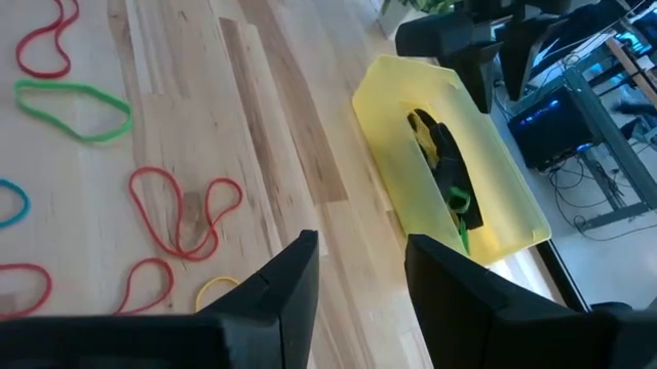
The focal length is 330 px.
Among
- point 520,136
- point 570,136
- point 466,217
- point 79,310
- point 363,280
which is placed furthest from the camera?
point 520,136

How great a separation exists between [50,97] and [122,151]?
0.059 m

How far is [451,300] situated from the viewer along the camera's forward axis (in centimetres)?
7.2

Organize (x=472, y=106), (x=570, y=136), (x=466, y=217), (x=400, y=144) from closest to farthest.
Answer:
1. (x=400, y=144)
2. (x=466, y=217)
3. (x=472, y=106)
4. (x=570, y=136)

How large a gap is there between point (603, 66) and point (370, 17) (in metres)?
2.825

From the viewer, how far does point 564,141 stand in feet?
7.842

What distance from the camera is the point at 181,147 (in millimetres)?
270

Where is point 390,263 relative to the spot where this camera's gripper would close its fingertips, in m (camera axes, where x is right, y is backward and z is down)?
(0.043, -0.224, 0.060)

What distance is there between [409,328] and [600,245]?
3.101m

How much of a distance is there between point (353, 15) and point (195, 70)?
0.306 metres

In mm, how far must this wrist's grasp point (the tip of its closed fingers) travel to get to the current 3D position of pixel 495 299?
51

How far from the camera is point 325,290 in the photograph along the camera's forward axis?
28.1 cm

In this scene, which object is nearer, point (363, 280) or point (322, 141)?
point (363, 280)

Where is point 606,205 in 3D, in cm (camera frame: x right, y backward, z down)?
(214.4, -262.1, 16.1)

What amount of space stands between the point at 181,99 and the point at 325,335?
0.767 feet

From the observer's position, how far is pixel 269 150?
12.47 inches

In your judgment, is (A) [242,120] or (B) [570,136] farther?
(B) [570,136]

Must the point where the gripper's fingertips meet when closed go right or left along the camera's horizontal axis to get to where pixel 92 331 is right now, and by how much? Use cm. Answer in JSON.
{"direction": "left", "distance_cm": 3.6}

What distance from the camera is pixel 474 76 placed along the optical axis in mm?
343

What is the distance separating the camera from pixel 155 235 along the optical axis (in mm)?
231

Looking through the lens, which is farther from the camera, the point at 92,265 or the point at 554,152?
the point at 554,152

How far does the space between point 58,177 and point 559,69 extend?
3.305m

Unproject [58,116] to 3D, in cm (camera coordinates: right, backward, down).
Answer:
(-19.6, -23.1, -4.8)

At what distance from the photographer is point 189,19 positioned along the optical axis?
33.6 cm

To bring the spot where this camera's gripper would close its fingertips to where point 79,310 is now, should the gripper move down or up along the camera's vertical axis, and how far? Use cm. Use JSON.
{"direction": "down", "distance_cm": 5.4}

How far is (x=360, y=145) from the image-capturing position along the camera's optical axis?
1.281 ft

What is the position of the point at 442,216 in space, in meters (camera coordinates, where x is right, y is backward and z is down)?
(0.103, -0.323, 0.031)
